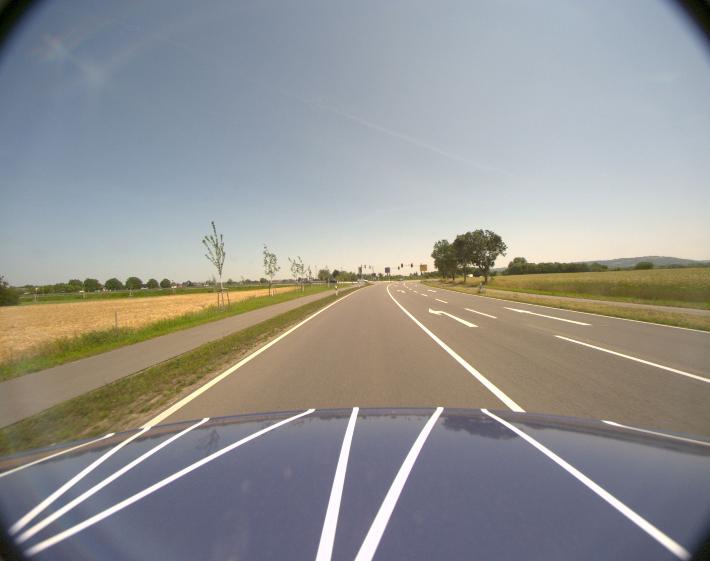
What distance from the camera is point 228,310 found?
18.5 metres

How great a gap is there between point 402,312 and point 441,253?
210 feet

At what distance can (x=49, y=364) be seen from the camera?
24.4 ft

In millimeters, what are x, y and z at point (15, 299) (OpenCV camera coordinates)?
(-69713, 3339, 50941)

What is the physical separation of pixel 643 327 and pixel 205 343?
47.5 ft

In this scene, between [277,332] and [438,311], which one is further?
[438,311]

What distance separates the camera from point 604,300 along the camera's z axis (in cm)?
1582

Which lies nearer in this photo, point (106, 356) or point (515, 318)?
point (106, 356)

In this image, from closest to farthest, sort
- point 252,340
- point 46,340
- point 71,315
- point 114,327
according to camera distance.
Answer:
point 252,340 → point 46,340 → point 114,327 → point 71,315

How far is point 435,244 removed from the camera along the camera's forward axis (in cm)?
7006

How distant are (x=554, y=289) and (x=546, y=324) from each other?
19.0 m

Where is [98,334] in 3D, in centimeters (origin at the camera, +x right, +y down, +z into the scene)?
(-975, 194, 944)

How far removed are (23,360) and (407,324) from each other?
1198cm

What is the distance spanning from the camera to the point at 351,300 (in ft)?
64.7

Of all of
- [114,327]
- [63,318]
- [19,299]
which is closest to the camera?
[114,327]

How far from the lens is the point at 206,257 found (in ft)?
59.1

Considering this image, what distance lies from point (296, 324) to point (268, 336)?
201 cm

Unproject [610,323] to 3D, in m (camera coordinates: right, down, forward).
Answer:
(8.77, 1.39, 8.61)

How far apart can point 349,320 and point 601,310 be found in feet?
37.2

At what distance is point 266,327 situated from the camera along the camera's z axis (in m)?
8.97

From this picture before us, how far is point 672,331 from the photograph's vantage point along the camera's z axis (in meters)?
7.23

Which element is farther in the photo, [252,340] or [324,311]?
[324,311]

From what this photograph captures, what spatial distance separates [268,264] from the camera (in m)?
27.2
